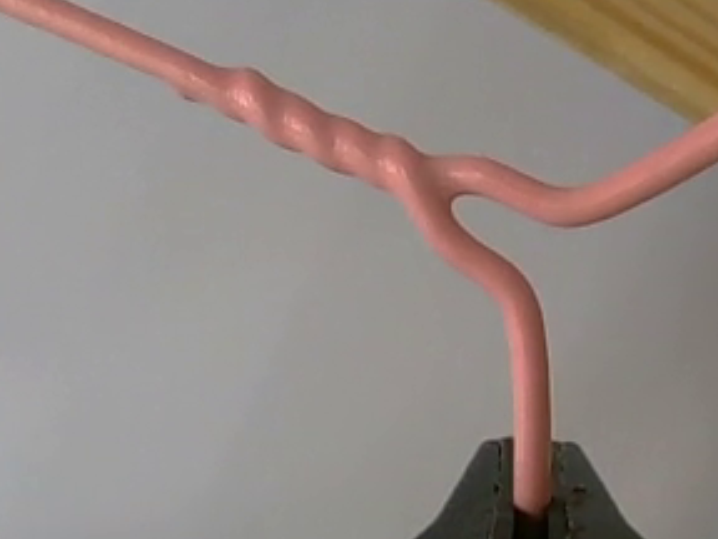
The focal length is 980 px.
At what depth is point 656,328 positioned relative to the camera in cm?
80.8

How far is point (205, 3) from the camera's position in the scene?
28.39 inches

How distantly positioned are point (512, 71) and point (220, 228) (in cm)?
25.9

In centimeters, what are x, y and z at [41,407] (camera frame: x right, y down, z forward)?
(-20.8, 9.2, 68.1)

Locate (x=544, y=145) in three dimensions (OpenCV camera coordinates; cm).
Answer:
(15.0, -10.2, 78.2)

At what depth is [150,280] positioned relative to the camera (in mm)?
697

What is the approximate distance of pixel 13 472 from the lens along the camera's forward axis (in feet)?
2.220

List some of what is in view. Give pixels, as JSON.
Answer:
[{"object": "pink hanger", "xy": [519, 345]}]

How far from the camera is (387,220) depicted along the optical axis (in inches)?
28.73

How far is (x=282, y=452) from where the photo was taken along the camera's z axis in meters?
0.718

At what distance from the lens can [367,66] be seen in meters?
0.748

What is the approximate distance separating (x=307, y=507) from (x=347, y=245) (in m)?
0.195

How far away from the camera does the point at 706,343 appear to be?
0.819 meters

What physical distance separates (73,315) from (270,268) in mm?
134

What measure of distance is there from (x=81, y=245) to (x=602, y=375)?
0.414m
